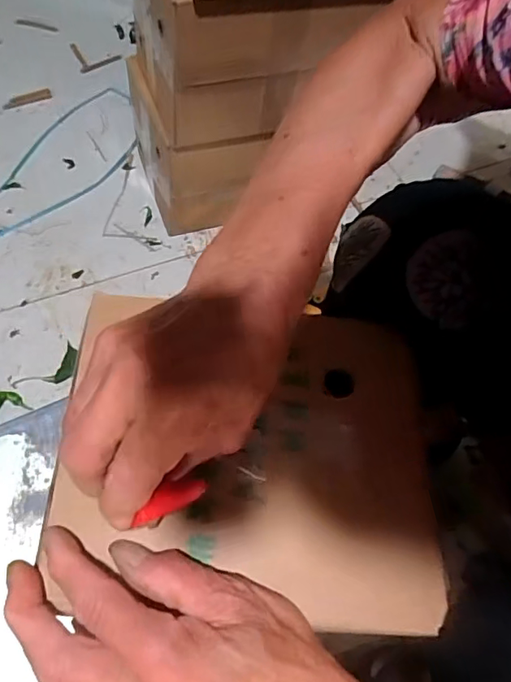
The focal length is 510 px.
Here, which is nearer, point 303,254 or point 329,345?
point 303,254

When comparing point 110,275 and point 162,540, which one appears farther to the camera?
point 110,275

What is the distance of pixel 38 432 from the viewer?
1.869ft

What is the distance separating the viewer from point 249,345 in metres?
0.213

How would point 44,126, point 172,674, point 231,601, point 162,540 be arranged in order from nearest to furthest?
1. point 172,674
2. point 231,601
3. point 162,540
4. point 44,126

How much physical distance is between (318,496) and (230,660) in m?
0.096

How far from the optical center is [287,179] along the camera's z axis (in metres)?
0.267

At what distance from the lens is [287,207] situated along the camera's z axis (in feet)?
0.833

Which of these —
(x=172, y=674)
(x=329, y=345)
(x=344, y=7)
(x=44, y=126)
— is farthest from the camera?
(x=44, y=126)

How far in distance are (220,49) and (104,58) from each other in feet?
2.239

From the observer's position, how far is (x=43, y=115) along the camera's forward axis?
100.8 centimetres

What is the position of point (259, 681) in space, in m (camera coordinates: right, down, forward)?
(0.000, 0.142, 0.213)

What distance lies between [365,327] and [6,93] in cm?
100.8

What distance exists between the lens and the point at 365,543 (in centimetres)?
27.4

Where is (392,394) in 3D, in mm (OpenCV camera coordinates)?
(82, 33, 320)

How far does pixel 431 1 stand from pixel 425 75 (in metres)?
0.043

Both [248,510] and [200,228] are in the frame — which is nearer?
[248,510]

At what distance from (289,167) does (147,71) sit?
56.4 centimetres

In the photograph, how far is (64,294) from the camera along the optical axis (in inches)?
30.46

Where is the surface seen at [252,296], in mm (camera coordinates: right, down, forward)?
(-3, -20, 228)

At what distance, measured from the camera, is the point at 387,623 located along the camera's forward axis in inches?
10.27

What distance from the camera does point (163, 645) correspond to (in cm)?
20.9

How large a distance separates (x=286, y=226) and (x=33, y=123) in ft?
3.129
